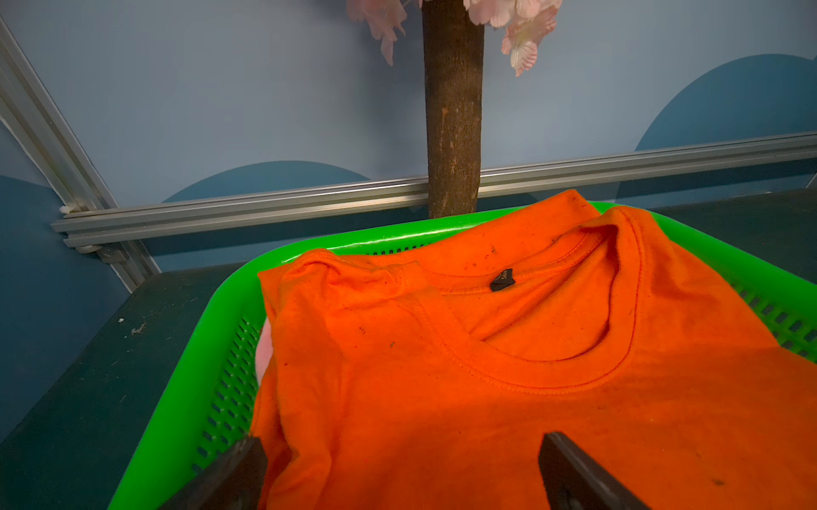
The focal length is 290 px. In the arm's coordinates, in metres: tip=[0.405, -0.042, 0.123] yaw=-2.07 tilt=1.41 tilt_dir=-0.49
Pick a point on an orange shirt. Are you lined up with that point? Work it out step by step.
Orange shirt: pixel (486, 398)
Spot straight below the gripper: (411, 485)
Offset right in the picture ≈ 0.041 m
Offset up in the picture ≈ 0.038 m
Picture right, in the arm's axes = (cos(yaw), sin(yaw)) = (cos(-2.07), sin(-2.07)) = (-0.479, -0.878)
Picture up, in the arm's axes = (-sin(yaw), cos(yaw)) = (0.878, -0.479)
Move = offset right × picture right + offset up × picture up = 0.041 × (-0.479, -0.878) + 0.038 × (0.878, -0.479) = (0.014, -0.054) m
Goal = tip + move = (0.405, -0.042) + (0.014, -0.054) = (0.419, -0.096) m
Distance to move = √(0.014² + (-0.054)²) = 0.056 m
Lined up (within 0.02 m)? 0.056 ≥ 0.02, so no
